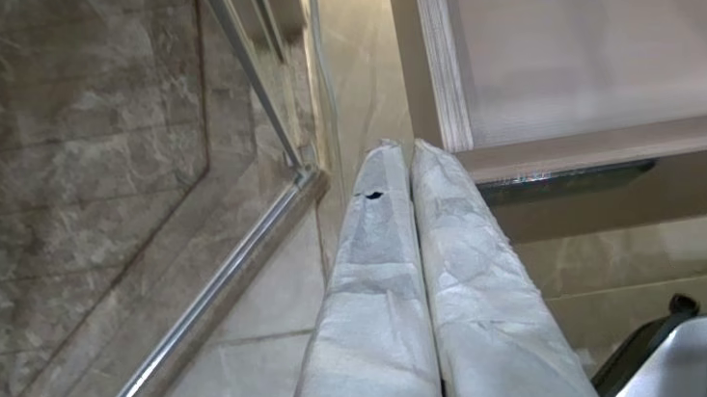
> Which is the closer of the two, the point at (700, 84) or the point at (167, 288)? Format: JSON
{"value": "point at (700, 84)"}
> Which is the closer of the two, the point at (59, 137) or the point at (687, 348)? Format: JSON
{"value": "point at (687, 348)"}
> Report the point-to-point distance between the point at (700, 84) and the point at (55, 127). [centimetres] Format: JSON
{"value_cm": 64.0}
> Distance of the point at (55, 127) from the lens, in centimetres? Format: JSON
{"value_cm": 70.4}
